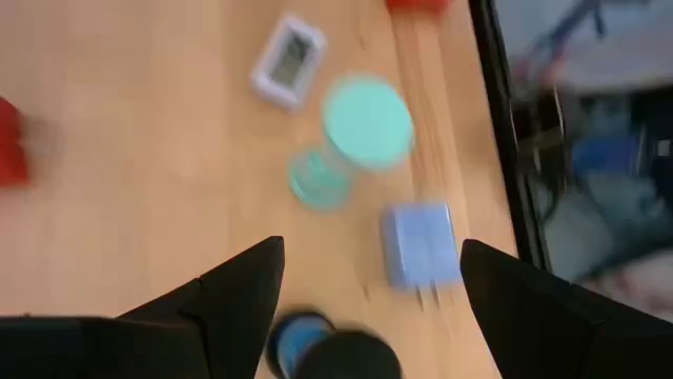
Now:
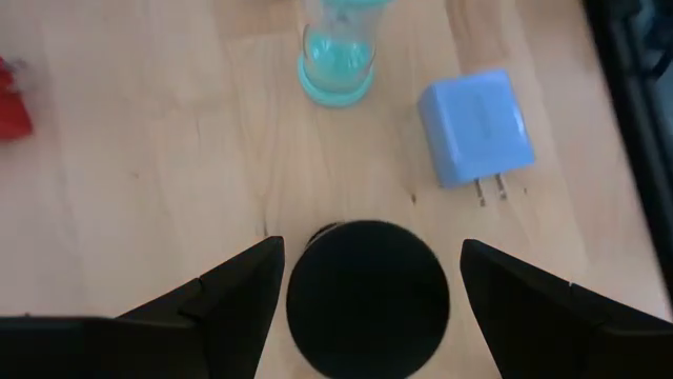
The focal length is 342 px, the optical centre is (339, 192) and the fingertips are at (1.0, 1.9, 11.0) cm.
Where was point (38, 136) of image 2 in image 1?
[37, 187]
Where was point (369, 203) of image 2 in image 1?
[332, 290]
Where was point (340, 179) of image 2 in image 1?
[310, 266]
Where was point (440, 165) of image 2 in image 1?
[390, 270]
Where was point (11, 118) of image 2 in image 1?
[9, 164]
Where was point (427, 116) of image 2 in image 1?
[385, 229]
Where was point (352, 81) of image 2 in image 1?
[332, 190]
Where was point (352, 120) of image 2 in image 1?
[325, 219]
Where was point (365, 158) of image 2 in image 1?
[332, 252]
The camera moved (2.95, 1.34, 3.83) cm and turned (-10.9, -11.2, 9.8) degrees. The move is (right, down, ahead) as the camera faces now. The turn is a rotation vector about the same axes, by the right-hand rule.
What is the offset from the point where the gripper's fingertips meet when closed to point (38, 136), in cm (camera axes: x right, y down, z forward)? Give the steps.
Match in image 1: (37, 187)
Lens distortion: small
With the camera's turn undone = (37, 187) rotated by (10.9, 11.2, -9.8) degrees = (136, 166)
Parallax in x = 136 - 38 = 98 px
Pixels from centre = 136 - 339 = -203 px
Depth = (focal length · move right - pixels from centre · move ahead) / parallax = (342 · 2.95 - (-203) · 3.83) / 98 = (1008.9 - (-777.49)) / 98 = 1786.39 / 98 = 18.2 cm
Right of the camera ≈ -16.3 cm
Down from the camera ≈ -3.1 cm
From the fingertips = (right, down, depth) - fingertips = (-16.3, -3.1, 18.2) - (1.0, 1.9, 11.0) = (-17.3, -5.0, 7.2) cm
Between the fingers? no
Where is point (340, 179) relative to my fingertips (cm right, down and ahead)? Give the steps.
Match in image 1: (310, 266)
Lens distortion: small
With the camera's turn undone = (310, 266) rotated by (10.9, 11.2, -9.8) degrees = (384, 198)
Parallax in x = 384 - 340 = 44 px
Pixels from centre = 384 - 339 = 45 px
Depth = (focal length · move right - pixels from centre · move ahead) / parallax = (342 · 2.95 - 45 · 3.83) / 44 = (1008.9 - 172.35) / 44 = 836.55 / 44 = 19.0 cm
Right of the camera = (x - centre x) · depth / focal length = (340 - 339) · 19.0 / 342 = 0.1 cm
Down from the camera = (y - centre y) · depth / focal length = (179 - 192) · 19.0 / 342 = -0.7 cm
From the fingertips = (right, down, depth) - fingertips = (0.1, -0.7, 19.0) - (1.0, 1.9, 11.0) = (-0.9, -2.6, 8.0) cm
Between the fingers? no
